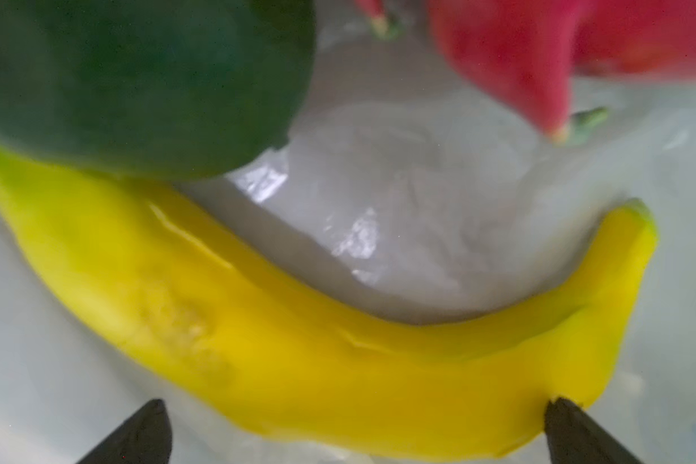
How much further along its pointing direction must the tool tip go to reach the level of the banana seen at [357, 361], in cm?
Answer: 0.7
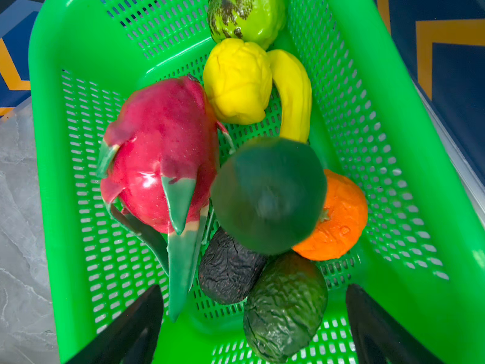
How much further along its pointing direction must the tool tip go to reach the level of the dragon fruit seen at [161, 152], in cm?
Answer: 7.3
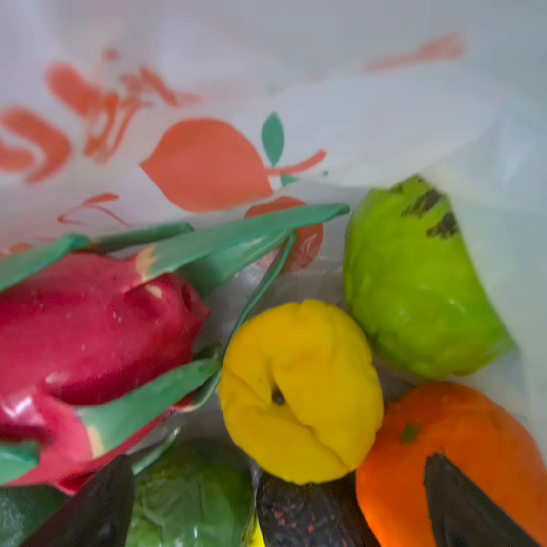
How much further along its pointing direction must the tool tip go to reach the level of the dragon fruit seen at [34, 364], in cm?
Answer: 2.5
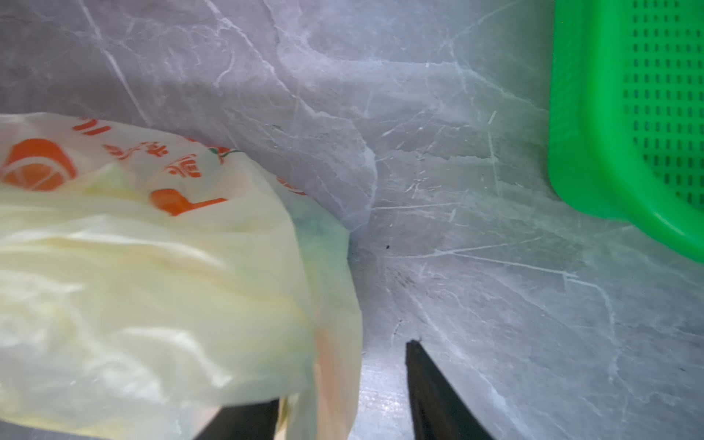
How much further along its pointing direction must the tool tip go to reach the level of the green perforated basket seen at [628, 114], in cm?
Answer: 4.4
